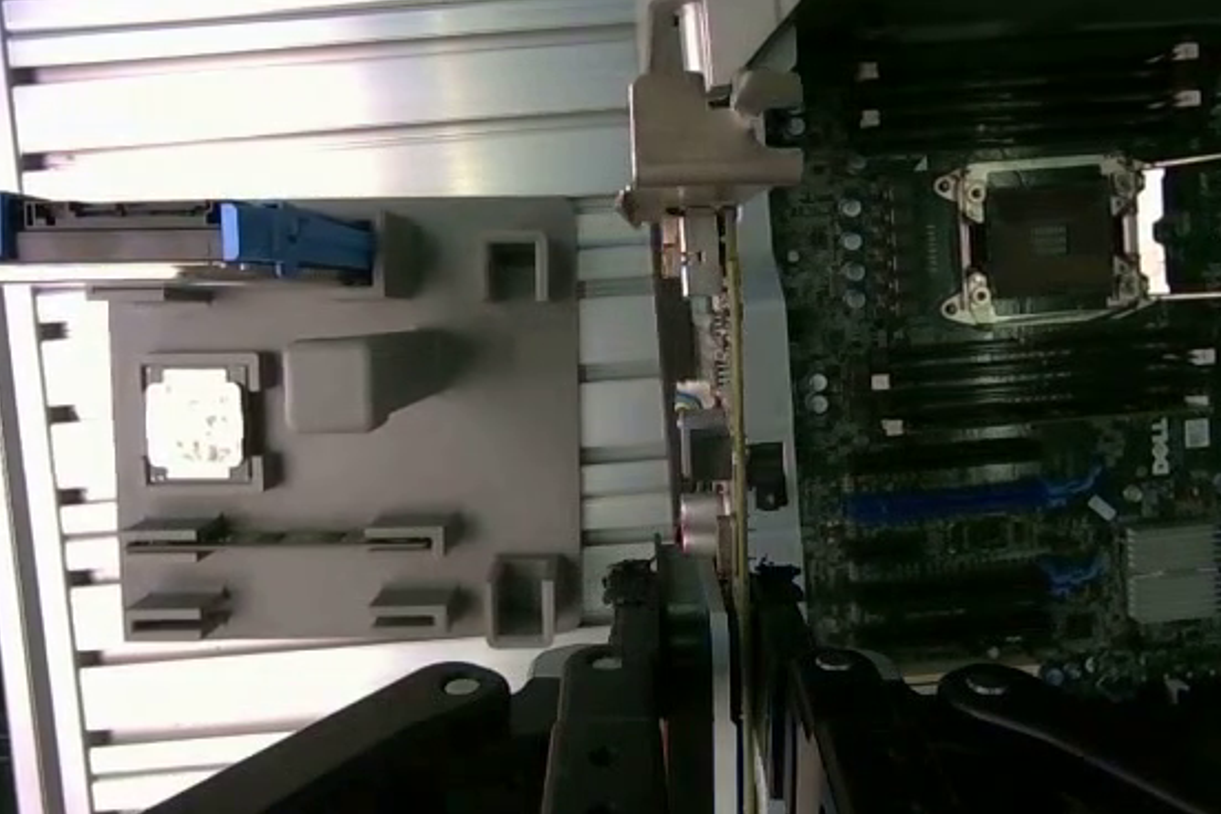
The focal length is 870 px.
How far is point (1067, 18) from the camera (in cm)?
37.0
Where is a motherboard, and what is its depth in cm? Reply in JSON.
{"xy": [1069, 286], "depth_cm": 39.6}
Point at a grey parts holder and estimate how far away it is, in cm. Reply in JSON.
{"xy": [357, 470], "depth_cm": 41.0}
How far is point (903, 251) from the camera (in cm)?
39.1
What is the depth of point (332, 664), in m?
0.42
